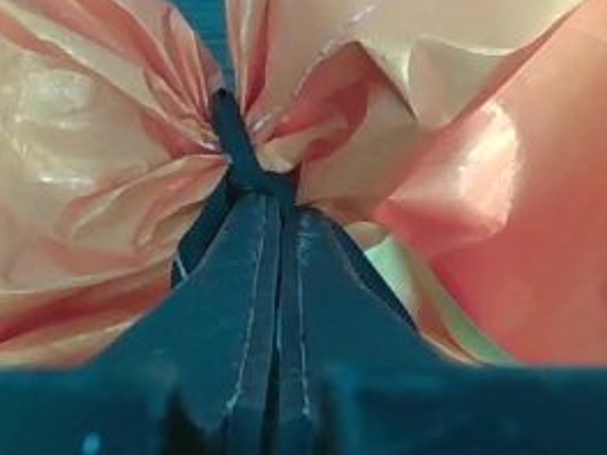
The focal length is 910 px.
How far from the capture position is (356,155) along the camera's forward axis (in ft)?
0.416

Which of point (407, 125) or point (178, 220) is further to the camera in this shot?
point (178, 220)

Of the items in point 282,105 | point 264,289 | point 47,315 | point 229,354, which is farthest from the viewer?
point 47,315

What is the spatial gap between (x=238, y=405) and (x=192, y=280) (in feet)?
0.129

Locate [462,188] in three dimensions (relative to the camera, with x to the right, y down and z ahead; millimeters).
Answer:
(24, -6, 135)

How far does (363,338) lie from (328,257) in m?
0.025

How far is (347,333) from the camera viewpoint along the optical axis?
9.3 centimetres

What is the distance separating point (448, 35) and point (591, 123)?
0.035 m

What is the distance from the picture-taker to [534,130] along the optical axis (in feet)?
0.447

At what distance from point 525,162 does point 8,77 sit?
85 millimetres

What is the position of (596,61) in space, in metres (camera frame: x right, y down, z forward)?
(0.044, -0.025, 0.134)

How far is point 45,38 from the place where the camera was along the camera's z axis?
0.144m

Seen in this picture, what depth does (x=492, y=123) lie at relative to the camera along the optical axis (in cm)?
13.3

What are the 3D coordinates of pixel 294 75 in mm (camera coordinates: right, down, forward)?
(-1, -21, 125)

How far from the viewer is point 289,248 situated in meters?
0.123

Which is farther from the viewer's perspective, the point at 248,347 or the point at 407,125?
the point at 407,125

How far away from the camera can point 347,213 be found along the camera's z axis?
0.134 metres

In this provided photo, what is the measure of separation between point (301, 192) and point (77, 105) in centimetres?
4.3

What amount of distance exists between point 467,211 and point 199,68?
0.050 meters

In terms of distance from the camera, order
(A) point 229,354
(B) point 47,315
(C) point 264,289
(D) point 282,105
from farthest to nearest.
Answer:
1. (B) point 47,315
2. (D) point 282,105
3. (C) point 264,289
4. (A) point 229,354

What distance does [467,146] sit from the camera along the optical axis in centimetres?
13.3

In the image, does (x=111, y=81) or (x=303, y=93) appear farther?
(x=111, y=81)

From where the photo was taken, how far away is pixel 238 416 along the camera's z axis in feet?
0.219
